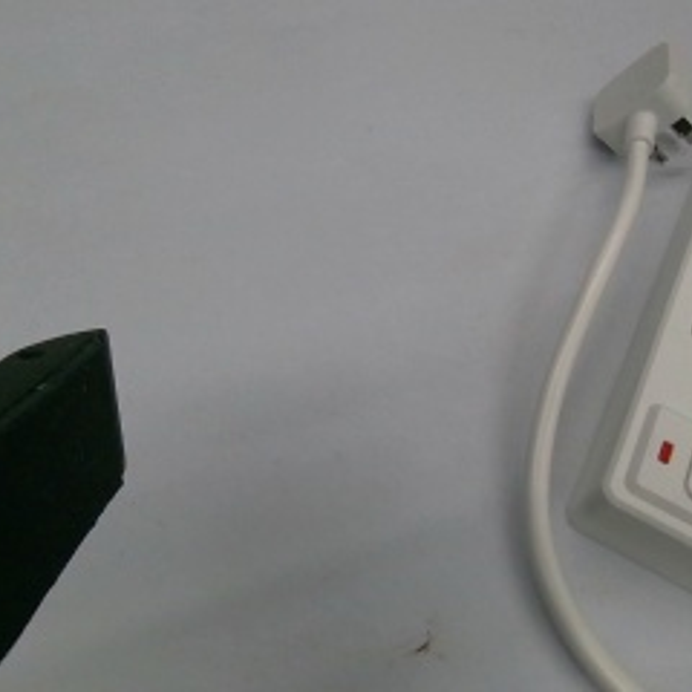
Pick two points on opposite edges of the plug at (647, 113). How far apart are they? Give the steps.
Real span: about 3.9 cm
Edges: (621, 73), (673, 152)
Span in the image = sqrt((673 - 621)^2 + (152 - 73)^2) = 95 px
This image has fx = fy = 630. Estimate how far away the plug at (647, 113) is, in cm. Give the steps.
Depth = focal length * real span / span in the image = 630 * 3.9 / 95 = 25.9 cm
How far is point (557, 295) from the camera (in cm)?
22.0
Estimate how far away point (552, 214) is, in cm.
24.0
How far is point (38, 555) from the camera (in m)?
0.071
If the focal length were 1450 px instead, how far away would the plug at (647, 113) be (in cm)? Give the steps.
Depth = focal length * real span / span in the image = 1450 * 3.9 / 95 = 59.5 cm
